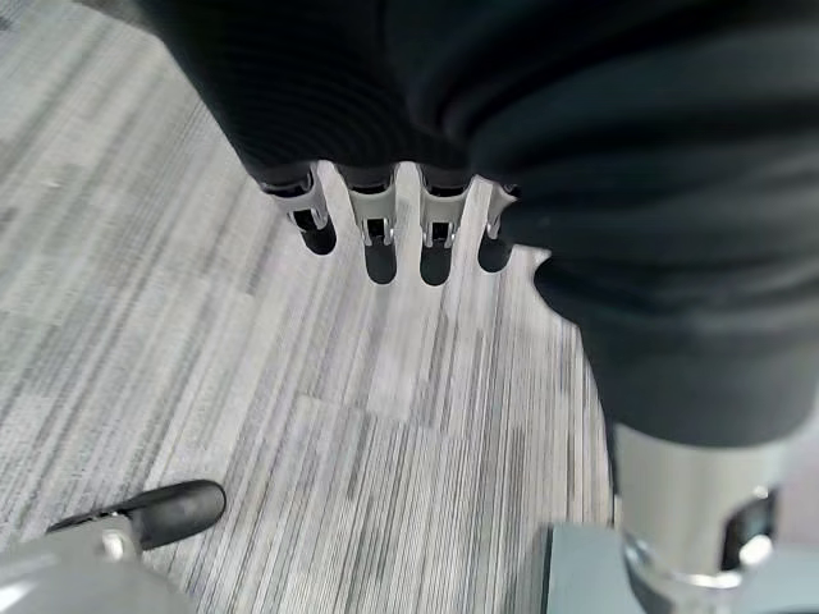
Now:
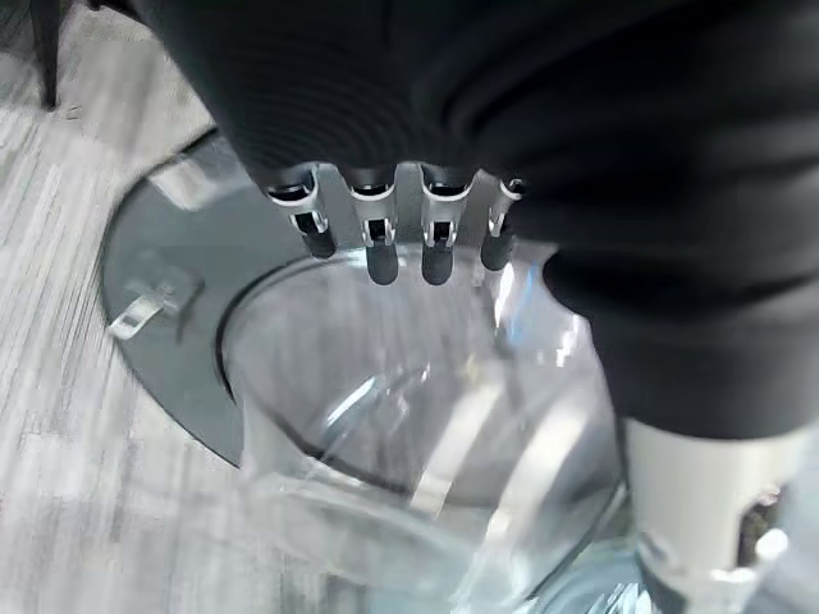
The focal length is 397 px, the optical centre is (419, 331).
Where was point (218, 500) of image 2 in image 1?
[417, 487]
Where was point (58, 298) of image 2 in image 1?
[325, 288]
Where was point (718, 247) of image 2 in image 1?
on the gripper
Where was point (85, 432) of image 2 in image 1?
[332, 404]
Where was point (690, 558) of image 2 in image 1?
on the gripper
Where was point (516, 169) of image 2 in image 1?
on the gripper
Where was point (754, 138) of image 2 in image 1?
on the gripper
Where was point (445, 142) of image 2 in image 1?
on the gripper
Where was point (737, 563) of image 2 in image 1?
on the gripper
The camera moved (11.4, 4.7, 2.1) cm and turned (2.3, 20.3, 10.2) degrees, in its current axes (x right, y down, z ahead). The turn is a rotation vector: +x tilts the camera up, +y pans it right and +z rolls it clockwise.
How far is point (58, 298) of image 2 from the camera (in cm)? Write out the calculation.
Same point in image 1: (325, 288)
Lens distortion: small
Without the rotation = (325, 288) rotated by (-2.3, -20.3, -10.2) degrees = (150, 332)
Parallax in x = 150 - 58 = 92 px
Pixels from centre = 150 - 419 = -269 px
Depth = (focal length · move right - pixels from centre · move ahead) / parallax = (397 · 11.4 - (-269) · 2.1) / 92 = (4525.8 - (-564.9)) / 92 = 5090.7 / 92 = 55.3 cm
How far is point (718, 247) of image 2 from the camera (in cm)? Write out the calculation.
Same point in image 1: it moves with the camera, so can't triangulate
Depth by eye ≈ 5.4 cm
